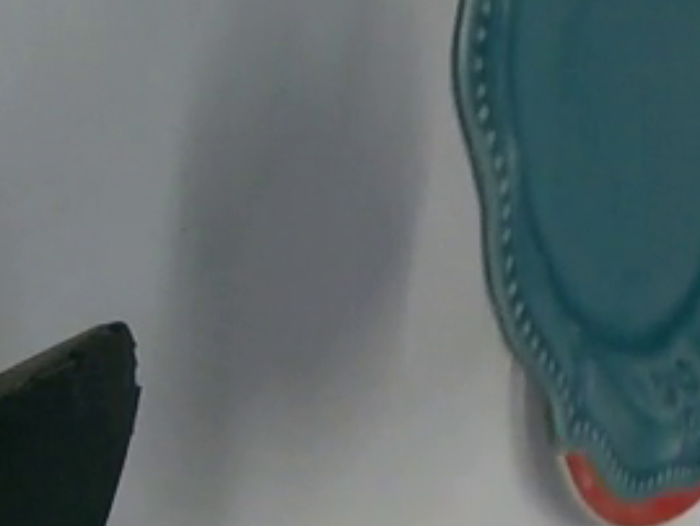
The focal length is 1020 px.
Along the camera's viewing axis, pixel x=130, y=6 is 35.8 cm out.
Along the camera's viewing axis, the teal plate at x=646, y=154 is 25.4 cm out.
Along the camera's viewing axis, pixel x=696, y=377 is 25.5 cm out.
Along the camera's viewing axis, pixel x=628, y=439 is 22.9 cm out.
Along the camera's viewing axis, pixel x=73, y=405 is 13.2 cm out.
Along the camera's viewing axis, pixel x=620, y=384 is 23.2 cm out.
